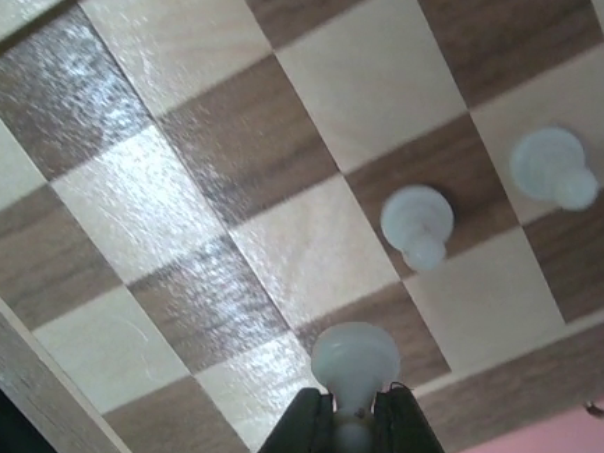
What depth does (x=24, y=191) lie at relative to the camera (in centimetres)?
13.3

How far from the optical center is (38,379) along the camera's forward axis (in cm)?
15.3

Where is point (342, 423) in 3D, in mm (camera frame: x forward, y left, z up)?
(86, -7, -31)

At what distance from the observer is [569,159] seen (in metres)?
0.108

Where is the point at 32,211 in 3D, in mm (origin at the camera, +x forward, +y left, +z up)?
(135, 63, 4)

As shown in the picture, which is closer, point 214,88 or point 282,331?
point 214,88

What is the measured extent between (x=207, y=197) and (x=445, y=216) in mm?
54

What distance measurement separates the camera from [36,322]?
14.7cm

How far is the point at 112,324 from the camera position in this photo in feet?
0.473

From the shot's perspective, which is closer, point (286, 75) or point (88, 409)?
point (286, 75)

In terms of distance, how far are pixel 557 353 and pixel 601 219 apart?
0.120 ft

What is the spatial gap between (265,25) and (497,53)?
1.89 inches

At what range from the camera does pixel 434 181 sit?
0.121m

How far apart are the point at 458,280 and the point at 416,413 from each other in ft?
0.187

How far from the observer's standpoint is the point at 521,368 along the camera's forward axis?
0.136 metres

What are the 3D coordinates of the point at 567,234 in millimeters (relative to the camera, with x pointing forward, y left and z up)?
(121, -61, -2)

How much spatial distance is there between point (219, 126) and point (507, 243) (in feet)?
0.232

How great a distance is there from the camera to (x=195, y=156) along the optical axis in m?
0.125

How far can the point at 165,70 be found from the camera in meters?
0.119

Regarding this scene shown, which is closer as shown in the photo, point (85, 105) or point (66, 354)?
point (85, 105)
